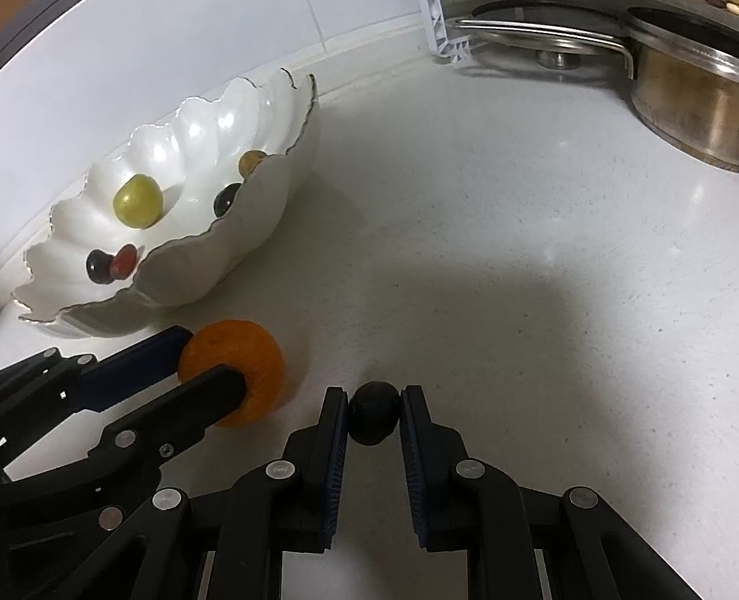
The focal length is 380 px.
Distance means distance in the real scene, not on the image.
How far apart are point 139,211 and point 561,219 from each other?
317mm

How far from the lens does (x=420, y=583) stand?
4.19 inches

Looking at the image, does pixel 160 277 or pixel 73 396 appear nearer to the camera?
pixel 73 396

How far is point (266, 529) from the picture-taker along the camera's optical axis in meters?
0.061

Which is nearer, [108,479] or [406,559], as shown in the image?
[108,479]

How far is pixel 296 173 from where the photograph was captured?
0.203 meters

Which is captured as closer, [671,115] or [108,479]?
[108,479]

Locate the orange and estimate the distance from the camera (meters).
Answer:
(251, 359), 0.141 meters

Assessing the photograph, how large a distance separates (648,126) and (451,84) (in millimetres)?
203

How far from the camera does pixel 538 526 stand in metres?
0.063

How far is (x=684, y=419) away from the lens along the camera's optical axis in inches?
4.34

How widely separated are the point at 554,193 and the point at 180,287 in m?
0.220

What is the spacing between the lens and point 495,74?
33.8 cm

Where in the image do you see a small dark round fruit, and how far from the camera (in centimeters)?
[373, 417], 11.1 centimeters

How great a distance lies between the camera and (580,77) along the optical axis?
0.303 metres

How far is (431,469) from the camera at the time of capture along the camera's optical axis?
8.1cm

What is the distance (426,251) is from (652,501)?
166mm

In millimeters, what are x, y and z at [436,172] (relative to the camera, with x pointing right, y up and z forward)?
(46, 87, 245)

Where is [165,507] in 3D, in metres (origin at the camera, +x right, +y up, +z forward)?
(-0.043, -0.044, 0.062)
